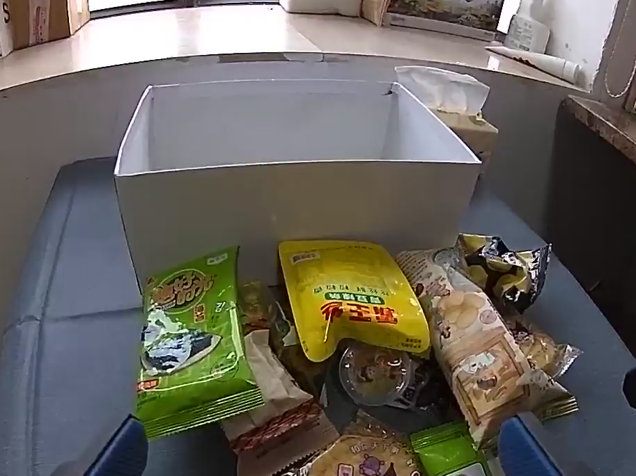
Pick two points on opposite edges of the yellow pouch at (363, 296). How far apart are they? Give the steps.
Real size ~ 8.4 cm
Edge pixels: (290, 302), (414, 293)
Size in the image = sqrt((414 - 290)**2 + (302 - 293)**2) = 124 px
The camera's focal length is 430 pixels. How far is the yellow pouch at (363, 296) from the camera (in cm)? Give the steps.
Distance from the camera = focal length * real size / size in the image = 430 * 8.4 / 124 = 29.1 cm
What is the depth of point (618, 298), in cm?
121.8
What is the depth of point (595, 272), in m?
1.12
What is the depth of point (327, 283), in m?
0.28
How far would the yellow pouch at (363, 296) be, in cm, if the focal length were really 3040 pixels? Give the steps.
Distance from the camera = focal length * real size / size in the image = 3040 * 8.4 / 124 = 205.9 cm
